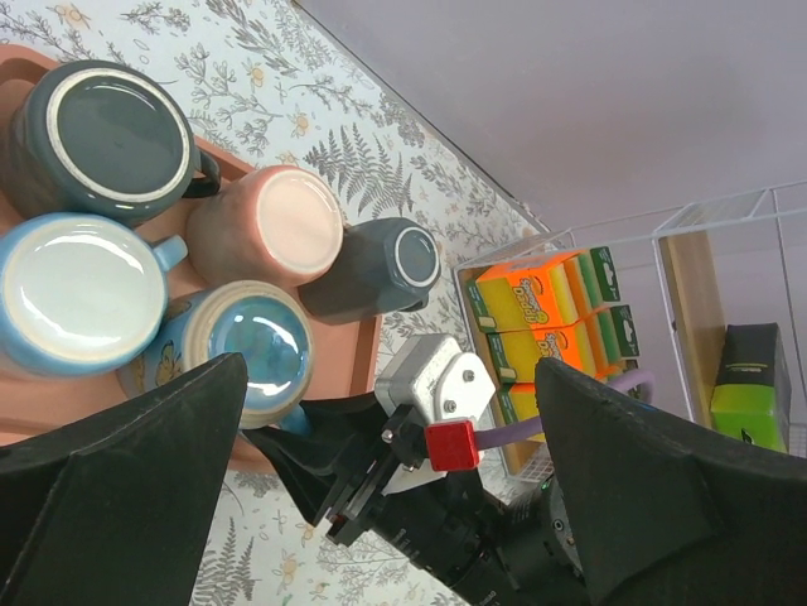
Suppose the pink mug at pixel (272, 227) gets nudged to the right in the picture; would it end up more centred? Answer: yes
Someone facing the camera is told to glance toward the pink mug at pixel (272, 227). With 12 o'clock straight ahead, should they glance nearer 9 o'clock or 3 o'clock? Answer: 3 o'clock
